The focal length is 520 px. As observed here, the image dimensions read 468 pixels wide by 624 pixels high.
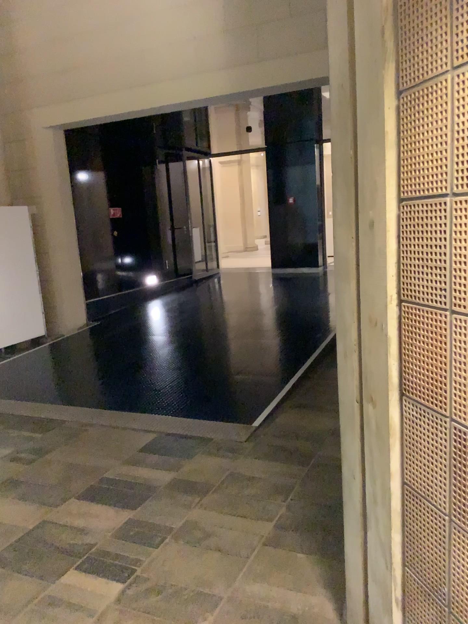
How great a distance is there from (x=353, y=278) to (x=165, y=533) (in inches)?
70.2

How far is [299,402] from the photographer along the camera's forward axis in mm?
4402

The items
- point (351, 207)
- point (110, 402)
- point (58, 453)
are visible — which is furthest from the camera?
point (110, 402)

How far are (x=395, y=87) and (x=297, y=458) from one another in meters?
2.60

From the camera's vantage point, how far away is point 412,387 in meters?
1.33

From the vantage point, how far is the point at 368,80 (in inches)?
52.9

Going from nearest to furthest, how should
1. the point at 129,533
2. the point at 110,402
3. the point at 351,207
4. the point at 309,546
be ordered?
the point at 351,207
the point at 309,546
the point at 129,533
the point at 110,402

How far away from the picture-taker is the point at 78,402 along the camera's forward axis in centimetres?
490

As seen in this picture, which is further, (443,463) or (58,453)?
(58,453)

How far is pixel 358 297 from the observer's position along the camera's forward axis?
1528 mm

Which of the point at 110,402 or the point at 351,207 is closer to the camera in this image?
the point at 351,207

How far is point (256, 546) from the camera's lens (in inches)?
97.9

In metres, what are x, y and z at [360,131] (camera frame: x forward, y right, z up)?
(1.39, 0.34, 0.48)

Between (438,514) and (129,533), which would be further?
(129,533)

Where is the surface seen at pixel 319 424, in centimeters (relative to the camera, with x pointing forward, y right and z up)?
(393, 64, -86)

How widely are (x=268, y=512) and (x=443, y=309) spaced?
1.95 metres

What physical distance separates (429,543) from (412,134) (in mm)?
1016

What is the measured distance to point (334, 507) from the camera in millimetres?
2773

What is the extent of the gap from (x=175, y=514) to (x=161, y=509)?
105mm

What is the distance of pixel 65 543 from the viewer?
261cm

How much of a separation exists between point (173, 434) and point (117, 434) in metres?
0.44

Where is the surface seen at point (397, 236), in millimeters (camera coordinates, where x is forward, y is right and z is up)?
(1313, 410, 186)

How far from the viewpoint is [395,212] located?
1309mm
